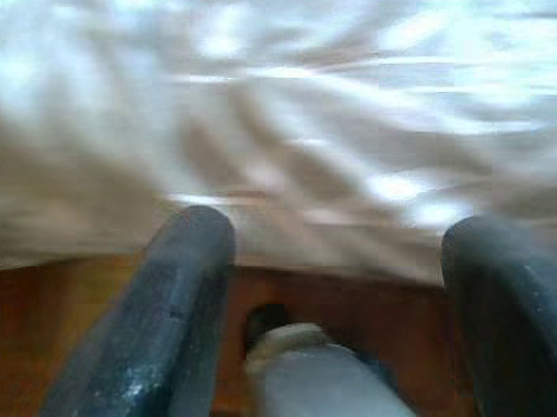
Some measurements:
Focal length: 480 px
pixel 248,99 camera depth: 21.9 centimeters.
pixel 217,33 distance to camera: 21.7 centimeters.
excess range of pixel 105,187 relative to pixel 220,227: 14.3 centimeters.
range pixel 220,227 to pixel 270,158: 13.6 centimeters.
depth of pixel 270,158: 22.5 centimeters.
pixel 351,205 distance from pixel 105,187: 12.0 centimeters.
camera depth of pixel 362,65: 21.5 centimeters.
pixel 351,205 distance to camera: 23.3 centimeters.
